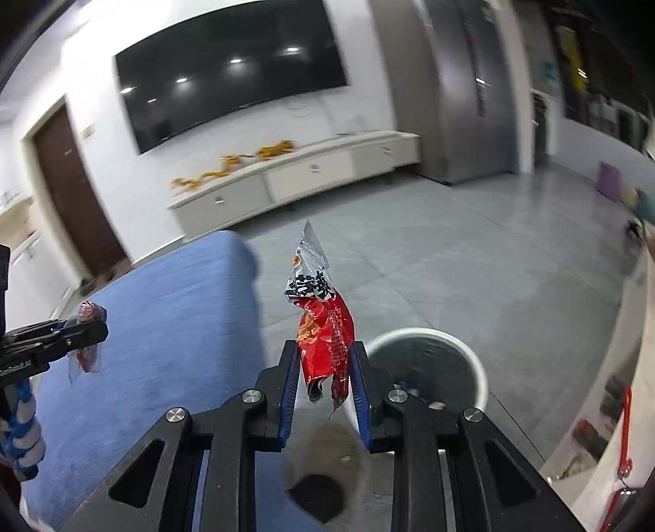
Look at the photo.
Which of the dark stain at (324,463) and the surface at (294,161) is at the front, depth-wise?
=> The dark stain at (324,463)
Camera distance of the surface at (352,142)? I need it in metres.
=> 1.506 metres
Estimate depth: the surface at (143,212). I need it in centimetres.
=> 145.0 centimetres
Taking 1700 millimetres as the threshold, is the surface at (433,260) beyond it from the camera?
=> No
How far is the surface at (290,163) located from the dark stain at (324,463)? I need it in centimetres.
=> 153.4 centimetres
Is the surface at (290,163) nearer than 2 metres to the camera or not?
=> Yes
